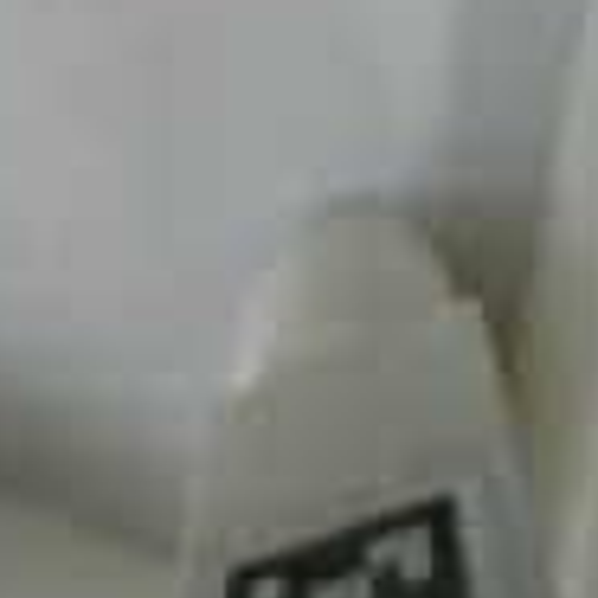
**Could you tell me how far apart pixel (344, 196) and pixel (273, 530) really are?
A: 0.048 metres B: 0.025 metres C: 0.013 metres**
A

**Which one is deeper in the image, pixel (273, 530) or pixel (48, 524)?
A: pixel (273, 530) B: pixel (48, 524)**
B

**Camera-to-pixel (151, 401) range?
A: 0.201 metres B: 0.063 metres C: 0.093 metres D: 0.137 metres**
D

**Please compute the straight-line distance between pixel (215, 61) and pixel (151, 401).
A: 0.005 metres B: 0.028 metres C: 0.015 metres D: 0.008 metres**
B

**What is the distance between pixel (48, 524) and pixel (93, 260), measured point to point?
A: 0.022 metres B: 0.044 metres**
A

**Tell me the distance between the camera and pixel (215, 61).
A: 0.129 metres B: 0.213 metres**
A

**Pixel (344, 196) is how far from the camera?
A: 0.232 metres B: 0.132 metres**
B

